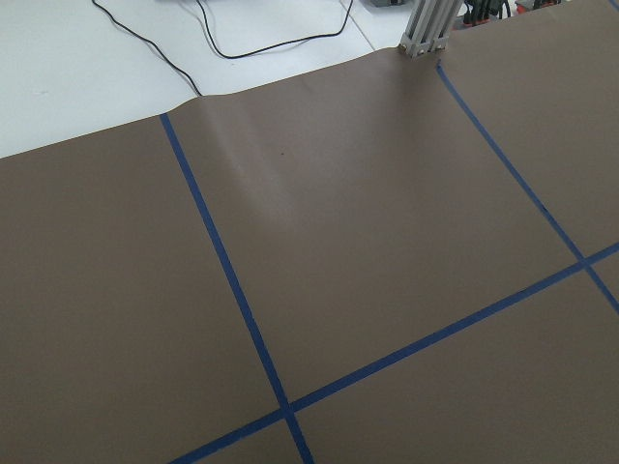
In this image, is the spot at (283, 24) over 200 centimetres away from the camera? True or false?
False

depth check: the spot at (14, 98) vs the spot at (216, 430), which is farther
The spot at (14, 98)

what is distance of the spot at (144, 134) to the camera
56.9 centimetres

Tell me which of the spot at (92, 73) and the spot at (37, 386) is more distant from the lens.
The spot at (92, 73)

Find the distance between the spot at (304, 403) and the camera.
44.9 centimetres

